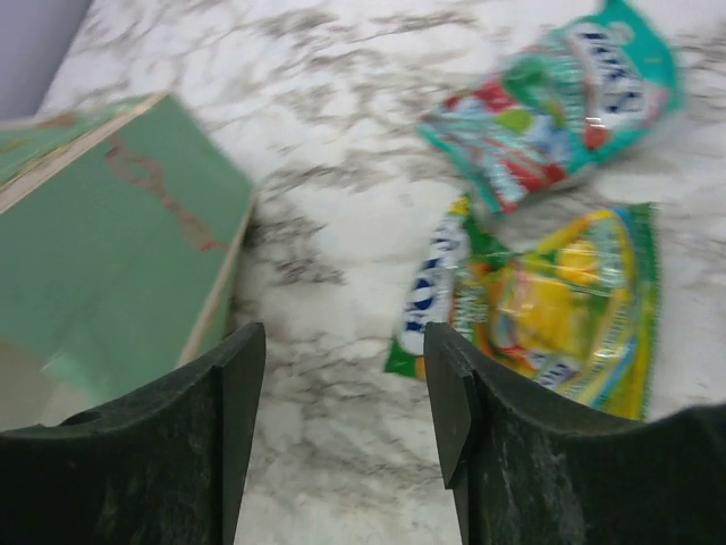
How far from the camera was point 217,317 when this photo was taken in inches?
11.93

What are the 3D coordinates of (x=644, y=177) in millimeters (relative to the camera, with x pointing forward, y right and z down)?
(296, 188, -65)

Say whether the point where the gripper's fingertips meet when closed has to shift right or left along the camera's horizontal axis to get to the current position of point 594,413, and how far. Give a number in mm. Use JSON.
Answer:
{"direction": "right", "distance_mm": 45}

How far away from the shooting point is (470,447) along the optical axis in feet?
0.30

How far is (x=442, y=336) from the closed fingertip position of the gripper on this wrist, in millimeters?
37

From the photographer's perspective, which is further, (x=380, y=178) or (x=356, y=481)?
(x=380, y=178)

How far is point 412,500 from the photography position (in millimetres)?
296

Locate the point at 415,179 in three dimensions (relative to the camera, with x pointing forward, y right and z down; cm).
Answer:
(36.1, 4.1, -7.6)

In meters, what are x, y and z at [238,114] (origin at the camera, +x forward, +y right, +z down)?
(0.461, -0.131, -0.166)

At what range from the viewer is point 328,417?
1.097 ft

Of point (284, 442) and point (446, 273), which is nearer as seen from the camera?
point (446, 273)

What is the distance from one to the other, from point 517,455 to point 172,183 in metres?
0.30

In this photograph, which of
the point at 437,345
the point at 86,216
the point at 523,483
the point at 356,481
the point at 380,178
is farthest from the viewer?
the point at 380,178

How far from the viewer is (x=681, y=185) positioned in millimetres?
287

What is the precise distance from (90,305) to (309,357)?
174 millimetres

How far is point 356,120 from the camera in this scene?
1.314ft

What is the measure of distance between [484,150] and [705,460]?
0.926 ft

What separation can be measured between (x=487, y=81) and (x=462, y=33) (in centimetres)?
10.4

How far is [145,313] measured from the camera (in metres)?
0.24

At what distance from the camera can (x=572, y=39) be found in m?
0.30

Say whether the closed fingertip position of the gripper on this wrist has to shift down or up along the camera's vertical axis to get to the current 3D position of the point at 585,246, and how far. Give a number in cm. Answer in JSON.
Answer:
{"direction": "up", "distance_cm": 3.4}

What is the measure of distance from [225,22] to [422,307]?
1.427 ft

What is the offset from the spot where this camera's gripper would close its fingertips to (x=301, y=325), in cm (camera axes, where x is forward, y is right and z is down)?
(21.5, -4.5, 2.3)

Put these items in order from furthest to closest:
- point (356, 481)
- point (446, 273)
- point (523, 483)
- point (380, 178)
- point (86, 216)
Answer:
1. point (380, 178)
2. point (356, 481)
3. point (446, 273)
4. point (86, 216)
5. point (523, 483)

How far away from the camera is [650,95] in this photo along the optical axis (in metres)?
0.27

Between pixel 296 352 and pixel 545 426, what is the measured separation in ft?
1.02
